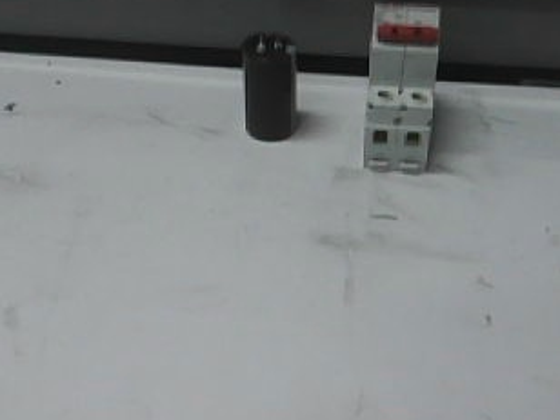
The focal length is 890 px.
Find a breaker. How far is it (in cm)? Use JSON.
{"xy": [406, 30], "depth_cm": 47.4}
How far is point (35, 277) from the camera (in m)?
0.45
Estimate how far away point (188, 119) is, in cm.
54.0
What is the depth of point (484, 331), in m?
0.42
